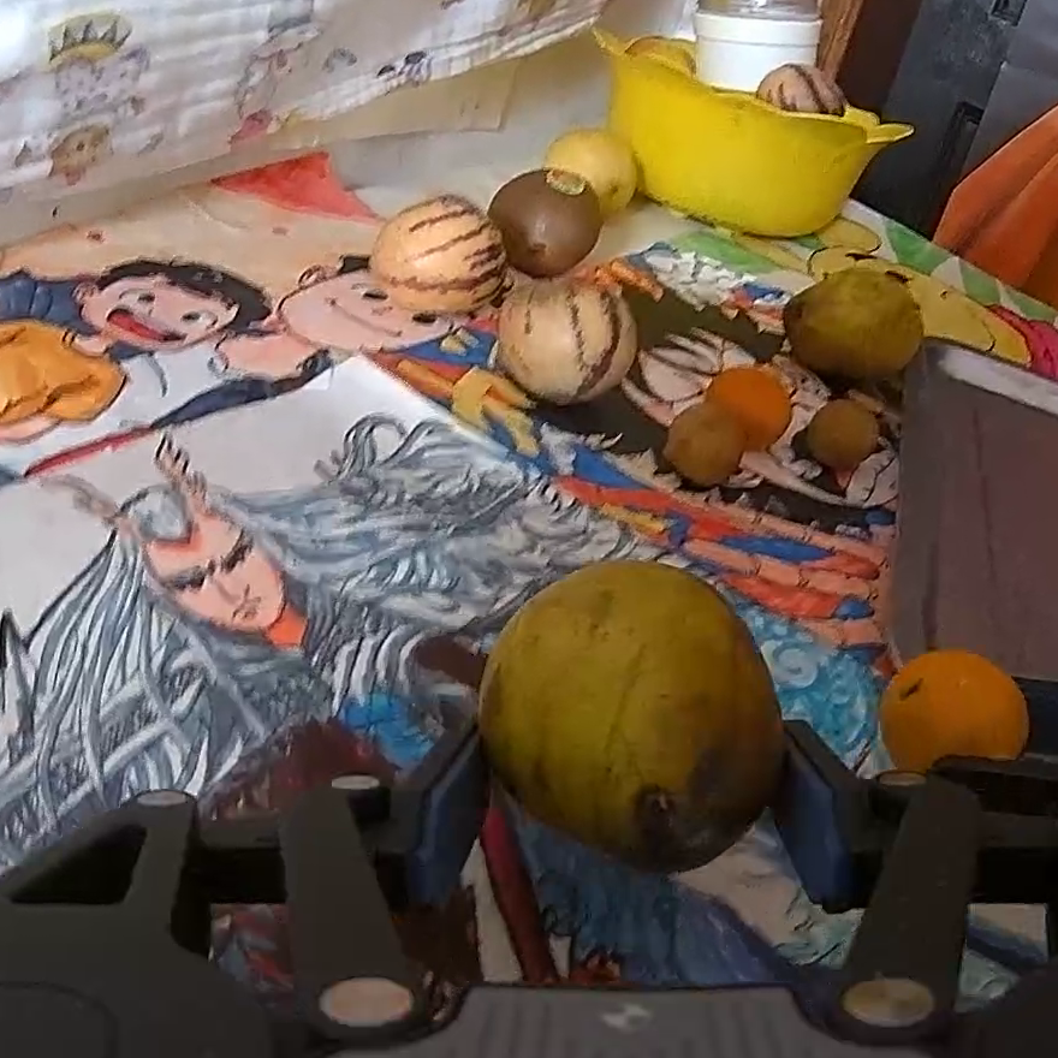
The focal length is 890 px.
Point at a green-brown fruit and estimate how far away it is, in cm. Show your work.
Pixel: (857, 324)
Edges: (836, 273), (872, 380)
Span in the image = sqrt((872 - 836)^2 + (380 - 273)^2) = 113 px
Actual span: about 5.2 cm
Depth = focal length * actual span / span in the image = 890 * 5.2 / 113 = 41.0 cm
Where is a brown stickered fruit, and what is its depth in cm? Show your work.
Pixel: (703, 449)
Edges: (677, 474), (735, 416)
Span in the image = sqrt((735 - 677)^2 + (474 - 416)^2) = 82 px
Actual span: about 2.9 cm
Depth = focal length * actual span / span in the image = 890 * 2.9 / 82 = 31.5 cm
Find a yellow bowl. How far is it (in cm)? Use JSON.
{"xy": [724, 155], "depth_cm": 50.0}
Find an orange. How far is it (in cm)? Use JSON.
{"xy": [951, 703], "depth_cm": 17.7}
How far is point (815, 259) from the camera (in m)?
0.574
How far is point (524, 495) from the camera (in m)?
0.272
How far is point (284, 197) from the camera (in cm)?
39.9
